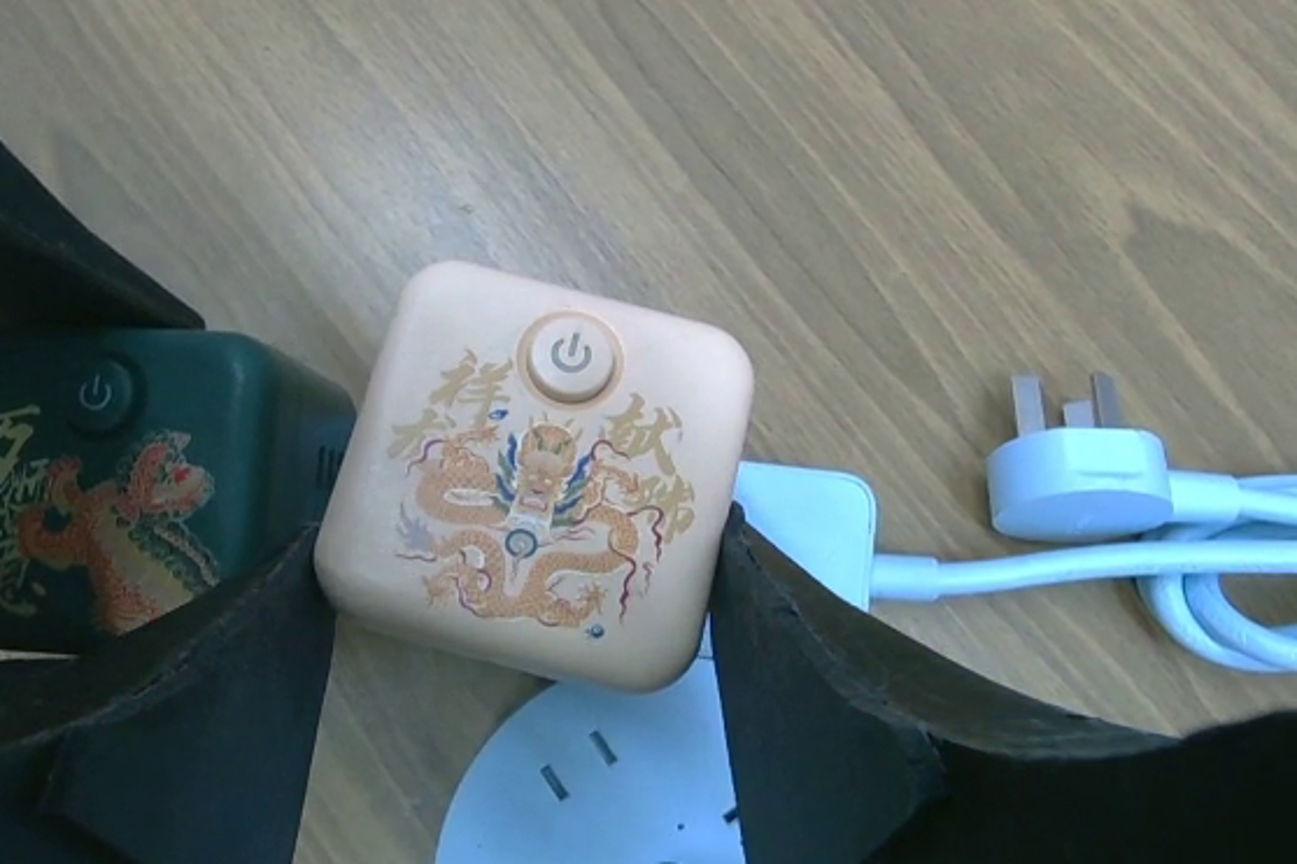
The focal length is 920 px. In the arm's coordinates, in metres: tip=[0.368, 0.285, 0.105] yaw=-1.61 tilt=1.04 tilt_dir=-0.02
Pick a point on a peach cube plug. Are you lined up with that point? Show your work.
Peach cube plug: at (541, 471)
Where the gripper would land, going straight down: (524, 544)
Error right in the image ≈ 0.004 m
Error up in the image ≈ 0.009 m
Image right, in the arm's axes = (cos(yaw), sin(yaw)) = (cos(-1.61), sin(-1.61)) = (-0.039, -0.999)
Image up, in the arm's axes = (-sin(yaw), cos(yaw)) = (0.999, -0.039)
Move = error right * image right + error up * image up = 0.004 * (-0.039, -0.999) + 0.009 * (0.999, -0.039) = (0.009, -0.004) m
Goal = tip + move = (0.368, 0.285) + (0.009, -0.004) = (0.377, 0.281) m
Length of the move = sqrt(0.009^2 + (-0.004)^2) = 0.010 m
Lined up (within 0.02 m)? 0.010 < 0.02, so yes
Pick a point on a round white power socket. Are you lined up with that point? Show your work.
Round white power socket: at (622, 862)
Where the gripper would land, going straight down: (524, 544)
Error right in the image ≈ 0.018 m
Error up in the image ≈ -0.065 m
Image right, in the arm's axes = (cos(yaw), sin(yaw)) = (cos(-1.61), sin(-1.61)) = (-0.039, -0.999)
Image up, in the arm's axes = (-sin(yaw), cos(yaw)) = (0.999, -0.039)
Move = error right * image right + error up * image up = 0.018 * (-0.039, -0.999) + (-0.065) * (0.999, -0.039) = (-0.066, -0.015) m
Goal = tip + move = (0.368, 0.285) + (-0.066, -0.015) = (0.302, 0.270) m
Length of the move = sqrt((-0.066)^2 + (-0.015)^2) = 0.068 m
Lined up (within 0.02 m)? 0.068 >= 0.02, so no
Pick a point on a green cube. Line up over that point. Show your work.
Green cube: at (98, 501)
Where the gripper would land, going straight down: (524, 544)
Error right in the image ≈ -0.070 m
Error up in the image ≈ 0.007 m
Image right, in the arm's axes = (cos(yaw), sin(yaw)) = (cos(-1.61), sin(-1.61)) = (-0.039, -0.999)
Image up, in the arm's axes = (-sin(yaw), cos(yaw)) = (0.999, -0.039)
Move = error right * image right + error up * image up = -0.070 * (-0.039, -0.999) + 0.007 * (0.999, -0.039) = (0.010, 0.070) m
Goal = tip + move = (0.368, 0.285) + (0.010, 0.070) = (0.378, 0.355) m
Length of the move = sqrt(0.010^2 + 0.070^2) = 0.071 m
Lined up before moving (within 0.02 m)? 0.071 >= 0.02, so no
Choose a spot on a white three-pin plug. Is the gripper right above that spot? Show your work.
White three-pin plug: at (1076, 471)
Where the gripper would land, going straight down: (524, 544)
Error right in the image ≈ 0.117 m
Error up in the image ≈ 0.016 m
Image right, in the arm's axes = (cos(yaw), sin(yaw)) = (cos(-1.61), sin(-1.61)) = (-0.039, -0.999)
Image up, in the arm's axes = (-sin(yaw), cos(yaw)) = (0.999, -0.039)
Move = error right * image right + error up * image up = 0.117 * (-0.039, -0.999) + 0.016 * (0.999, -0.039) = (0.011, -0.118) m
Goal = tip + move = (0.368, 0.285) + (0.011, -0.118) = (0.379, 0.167) m
Length of the move = sqrt(0.011^2 + (-0.118)^2) = 0.119 m
Lined up (within 0.02 m)? 0.119 >= 0.02, so no
